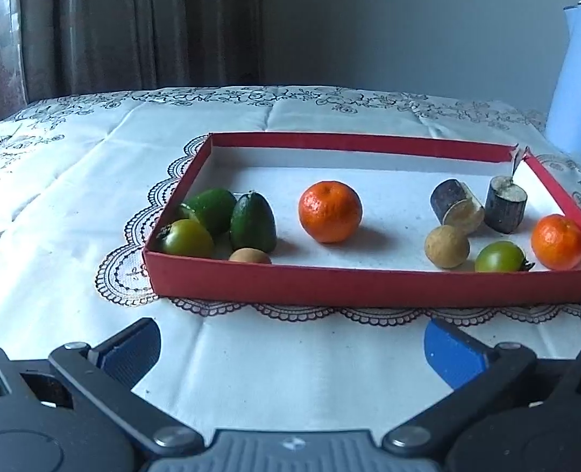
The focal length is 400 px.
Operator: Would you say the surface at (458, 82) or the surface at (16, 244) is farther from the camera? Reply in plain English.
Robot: The surface at (458, 82) is further.
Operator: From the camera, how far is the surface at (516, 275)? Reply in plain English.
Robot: Approximately 0.208 meters.
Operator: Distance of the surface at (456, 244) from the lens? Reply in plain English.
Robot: Around 0.246 meters.
